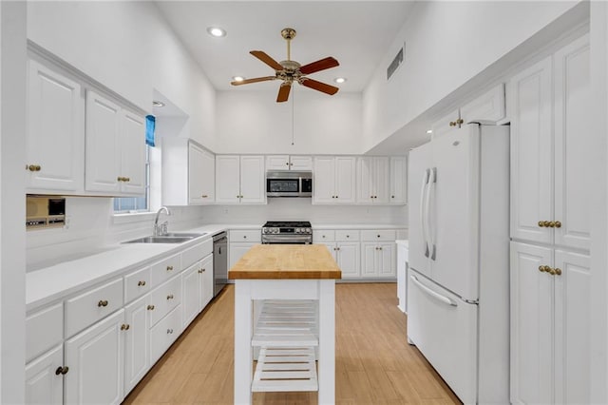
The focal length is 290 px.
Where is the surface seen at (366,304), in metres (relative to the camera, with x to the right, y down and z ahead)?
(0.80, 1.31, 3.75)

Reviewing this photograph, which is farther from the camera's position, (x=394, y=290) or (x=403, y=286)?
(x=394, y=290)

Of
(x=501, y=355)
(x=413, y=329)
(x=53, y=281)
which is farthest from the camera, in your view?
(x=413, y=329)

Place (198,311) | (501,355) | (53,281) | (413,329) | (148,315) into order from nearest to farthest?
1. (53,281)
2. (501,355)
3. (148,315)
4. (413,329)
5. (198,311)

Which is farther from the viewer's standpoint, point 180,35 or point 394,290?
point 394,290

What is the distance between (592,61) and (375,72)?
365cm

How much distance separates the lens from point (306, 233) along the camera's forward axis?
4.58 meters

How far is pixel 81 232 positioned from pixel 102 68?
1187 mm

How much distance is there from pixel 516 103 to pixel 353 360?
216 centimetres

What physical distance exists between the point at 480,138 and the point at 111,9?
268 cm

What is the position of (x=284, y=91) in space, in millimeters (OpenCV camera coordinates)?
(-207, -1179, 3123)

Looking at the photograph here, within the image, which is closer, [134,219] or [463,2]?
[463,2]

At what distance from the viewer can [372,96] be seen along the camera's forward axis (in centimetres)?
429

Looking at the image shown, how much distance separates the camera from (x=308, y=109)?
506cm

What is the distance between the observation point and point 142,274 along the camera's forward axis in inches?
78.5

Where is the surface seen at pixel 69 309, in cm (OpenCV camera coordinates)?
(-108, 49, 135)

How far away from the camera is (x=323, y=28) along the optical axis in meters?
3.16

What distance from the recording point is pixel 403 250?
324 centimetres

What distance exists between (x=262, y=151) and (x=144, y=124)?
252 centimetres

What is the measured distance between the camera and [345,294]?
418cm

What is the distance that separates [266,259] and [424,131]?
2348mm

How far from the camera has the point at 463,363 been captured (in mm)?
1797

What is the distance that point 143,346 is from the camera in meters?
2.04
